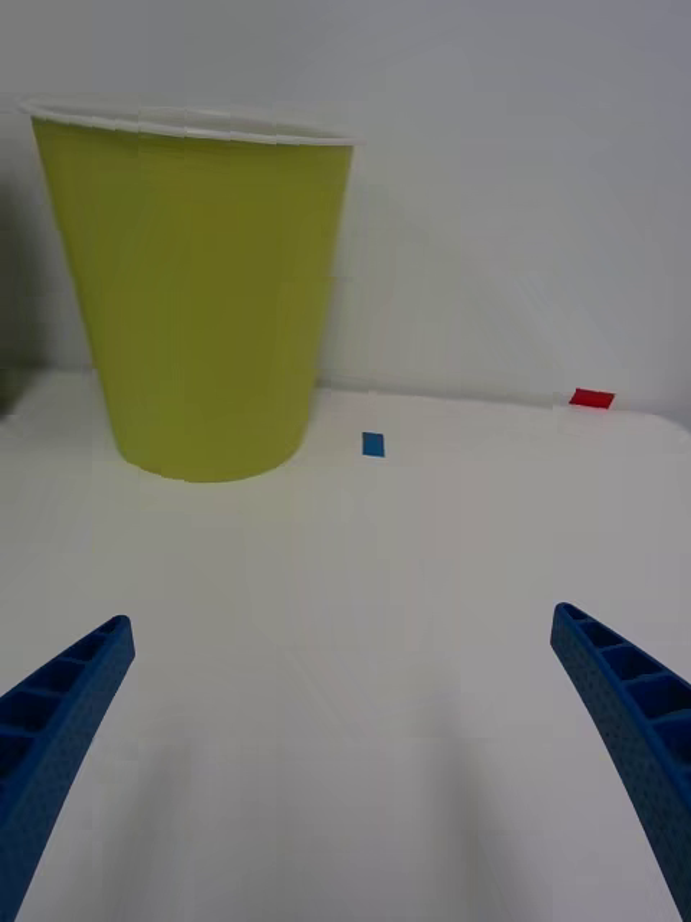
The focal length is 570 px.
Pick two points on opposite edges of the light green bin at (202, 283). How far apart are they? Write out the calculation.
True span ≈ 27.2 cm
Opposite edges: (135, 463), (191, 111)
Apparent span = √((191 − 135)² + (463 − 111)²) = 356 px
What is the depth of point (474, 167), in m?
0.462
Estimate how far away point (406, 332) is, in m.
0.545
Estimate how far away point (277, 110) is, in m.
0.434
